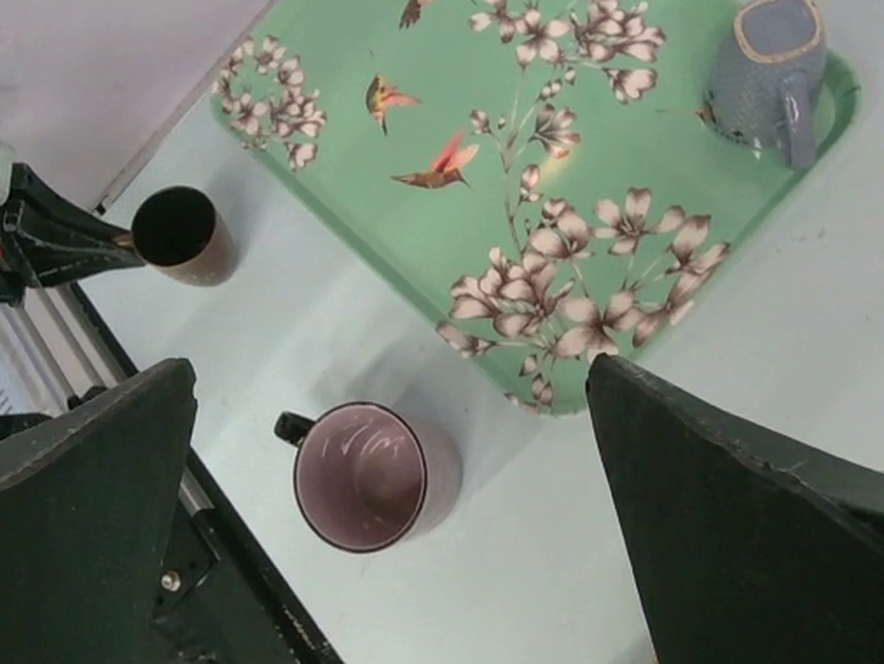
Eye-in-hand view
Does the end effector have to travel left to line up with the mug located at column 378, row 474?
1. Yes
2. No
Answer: 1.
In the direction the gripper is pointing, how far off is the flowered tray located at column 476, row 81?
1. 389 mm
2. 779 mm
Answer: 1.
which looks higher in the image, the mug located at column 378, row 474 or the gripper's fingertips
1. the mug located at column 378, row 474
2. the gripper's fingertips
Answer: 2.
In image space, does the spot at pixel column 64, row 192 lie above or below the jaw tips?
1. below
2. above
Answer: 2.
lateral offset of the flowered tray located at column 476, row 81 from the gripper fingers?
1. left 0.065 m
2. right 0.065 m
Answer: 2.
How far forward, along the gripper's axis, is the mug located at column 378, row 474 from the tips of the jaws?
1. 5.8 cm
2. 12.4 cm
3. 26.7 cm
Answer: 2.
